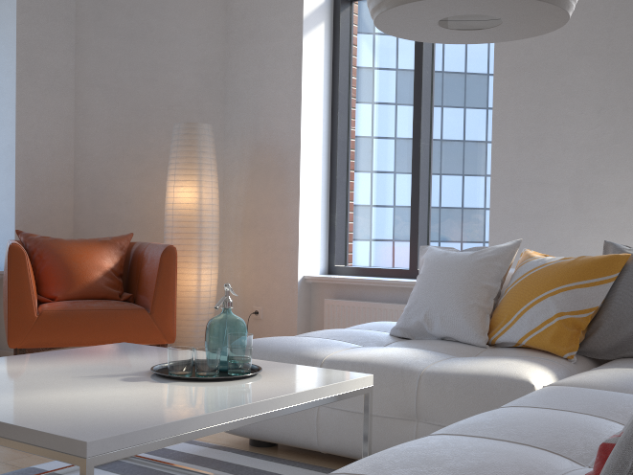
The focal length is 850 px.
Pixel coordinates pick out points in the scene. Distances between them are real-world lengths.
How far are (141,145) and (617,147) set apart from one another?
3047mm

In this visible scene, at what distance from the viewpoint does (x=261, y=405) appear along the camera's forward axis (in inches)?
82.9

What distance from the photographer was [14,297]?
4273 millimetres

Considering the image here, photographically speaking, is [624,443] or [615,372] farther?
[615,372]

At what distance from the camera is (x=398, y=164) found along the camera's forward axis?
18.3 ft

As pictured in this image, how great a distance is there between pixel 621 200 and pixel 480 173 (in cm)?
110

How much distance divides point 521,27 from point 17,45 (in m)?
3.79

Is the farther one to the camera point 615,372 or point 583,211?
point 583,211

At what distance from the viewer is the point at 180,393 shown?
2.18 m

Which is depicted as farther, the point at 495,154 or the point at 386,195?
the point at 386,195

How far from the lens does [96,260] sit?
4777 millimetres

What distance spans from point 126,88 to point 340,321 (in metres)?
2.12

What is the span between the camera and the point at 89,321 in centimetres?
441

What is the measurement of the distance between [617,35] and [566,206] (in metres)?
0.89

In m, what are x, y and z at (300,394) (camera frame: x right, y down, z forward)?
(-0.04, 0.42, 2.24)

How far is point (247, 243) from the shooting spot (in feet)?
18.7

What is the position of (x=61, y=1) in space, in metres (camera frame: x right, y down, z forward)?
(-1.65, -1.53, 5.56)

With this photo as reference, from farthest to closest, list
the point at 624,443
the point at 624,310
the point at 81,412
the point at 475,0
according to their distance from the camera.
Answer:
the point at 624,310 → the point at 475,0 → the point at 81,412 → the point at 624,443

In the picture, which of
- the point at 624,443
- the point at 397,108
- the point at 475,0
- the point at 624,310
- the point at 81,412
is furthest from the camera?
the point at 397,108

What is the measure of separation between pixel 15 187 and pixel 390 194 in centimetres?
238

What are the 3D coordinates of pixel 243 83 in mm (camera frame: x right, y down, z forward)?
(-488, -1027, 5724)

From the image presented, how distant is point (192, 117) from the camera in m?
5.78

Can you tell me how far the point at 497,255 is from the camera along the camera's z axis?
11.6ft
